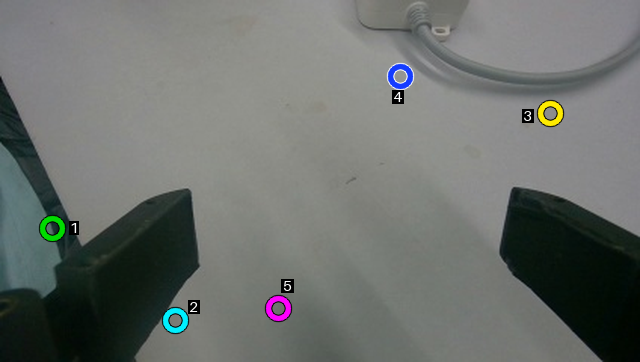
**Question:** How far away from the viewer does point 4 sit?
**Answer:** Roughly 8.0 inches from the viewpoint.

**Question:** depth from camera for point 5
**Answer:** The depth is 5.5 inches.

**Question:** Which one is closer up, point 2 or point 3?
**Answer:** Point 2 is in front.

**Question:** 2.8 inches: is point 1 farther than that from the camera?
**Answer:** Yes

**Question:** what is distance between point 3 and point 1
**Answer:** It's about 10.7 inches.

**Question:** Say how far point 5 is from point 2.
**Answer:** Straight line: 1.7 inches.

